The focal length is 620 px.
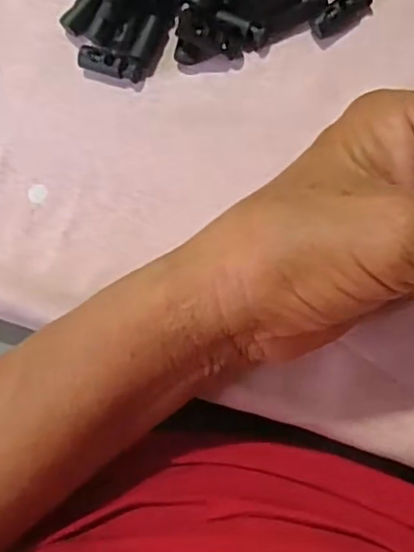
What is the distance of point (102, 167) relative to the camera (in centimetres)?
25.4

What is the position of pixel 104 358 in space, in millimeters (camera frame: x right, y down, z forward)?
(-33, 27, 199)

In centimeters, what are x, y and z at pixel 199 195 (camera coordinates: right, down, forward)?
(-0.3, -3.2, 24.6)

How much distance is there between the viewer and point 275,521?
0.225 meters

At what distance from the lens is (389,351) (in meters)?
0.229

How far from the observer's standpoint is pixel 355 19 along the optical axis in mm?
241

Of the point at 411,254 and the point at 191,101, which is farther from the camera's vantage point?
the point at 191,101

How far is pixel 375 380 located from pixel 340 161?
0.092 meters

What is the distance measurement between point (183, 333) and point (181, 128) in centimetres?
9.7

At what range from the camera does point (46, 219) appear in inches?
10.09

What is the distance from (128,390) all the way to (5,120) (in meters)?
0.129

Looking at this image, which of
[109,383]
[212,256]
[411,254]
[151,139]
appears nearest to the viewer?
[411,254]

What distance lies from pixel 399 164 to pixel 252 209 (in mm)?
46

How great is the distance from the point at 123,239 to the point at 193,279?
0.075m

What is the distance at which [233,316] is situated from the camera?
0.598 ft

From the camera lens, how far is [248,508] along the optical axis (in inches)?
9.03

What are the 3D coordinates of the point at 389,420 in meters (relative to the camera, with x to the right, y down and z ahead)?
(0.069, 0.055, 0.228)

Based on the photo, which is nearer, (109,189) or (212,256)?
(212,256)

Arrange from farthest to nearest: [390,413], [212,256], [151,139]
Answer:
1. [151,139]
2. [390,413]
3. [212,256]

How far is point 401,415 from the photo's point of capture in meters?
0.227

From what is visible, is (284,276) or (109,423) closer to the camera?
(284,276)

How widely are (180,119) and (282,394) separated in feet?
0.381

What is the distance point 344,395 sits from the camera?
0.232m
